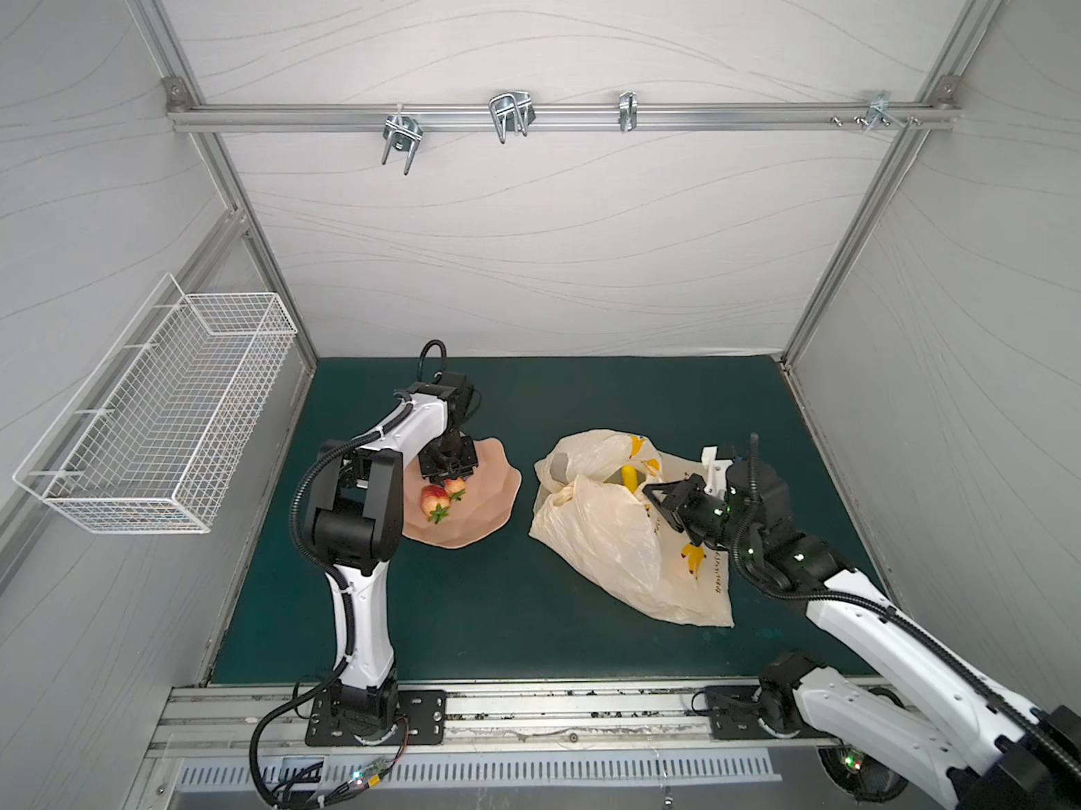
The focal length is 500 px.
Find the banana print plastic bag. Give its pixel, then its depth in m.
(593, 504), 0.764 m
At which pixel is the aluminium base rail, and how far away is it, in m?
(655, 718), 0.766 m
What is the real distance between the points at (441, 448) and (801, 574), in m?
0.54
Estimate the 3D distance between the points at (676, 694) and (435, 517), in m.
0.50
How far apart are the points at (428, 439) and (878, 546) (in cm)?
90.1
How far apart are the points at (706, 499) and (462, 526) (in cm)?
45.9
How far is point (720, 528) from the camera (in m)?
0.67
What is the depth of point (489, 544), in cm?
88.0
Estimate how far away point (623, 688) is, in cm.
78.6
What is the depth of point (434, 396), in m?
0.74
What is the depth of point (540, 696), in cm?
78.0
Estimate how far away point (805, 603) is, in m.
0.56
